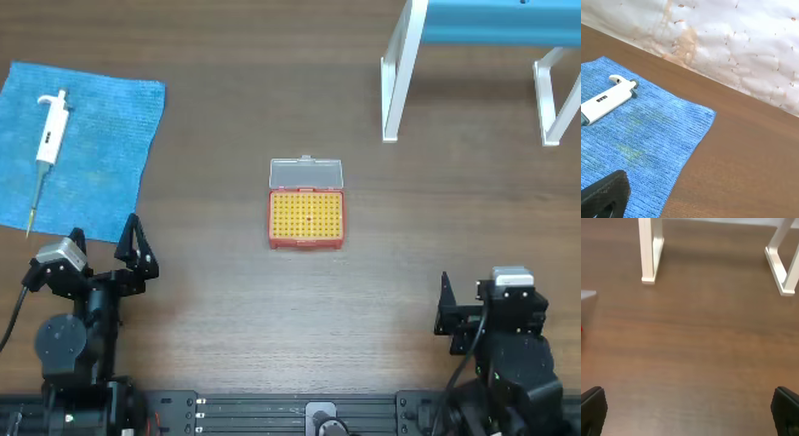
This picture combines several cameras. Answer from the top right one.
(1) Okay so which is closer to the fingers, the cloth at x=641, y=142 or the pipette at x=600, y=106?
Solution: the cloth
